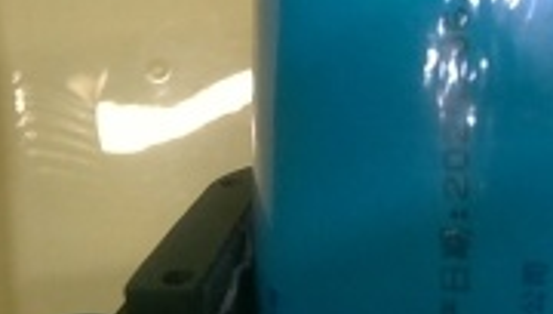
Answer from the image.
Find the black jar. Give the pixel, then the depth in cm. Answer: no black jar in this image
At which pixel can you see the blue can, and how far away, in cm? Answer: x=505, y=180, 6cm
